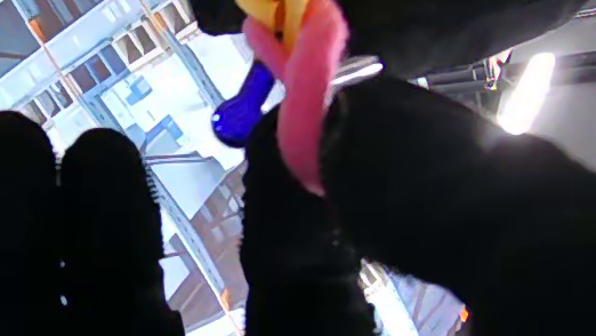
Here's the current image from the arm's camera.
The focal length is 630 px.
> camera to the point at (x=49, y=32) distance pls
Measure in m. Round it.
0.56
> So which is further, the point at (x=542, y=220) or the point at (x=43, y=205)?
point at (x=43, y=205)
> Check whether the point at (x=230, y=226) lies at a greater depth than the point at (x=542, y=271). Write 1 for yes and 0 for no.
1
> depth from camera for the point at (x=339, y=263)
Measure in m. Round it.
0.12
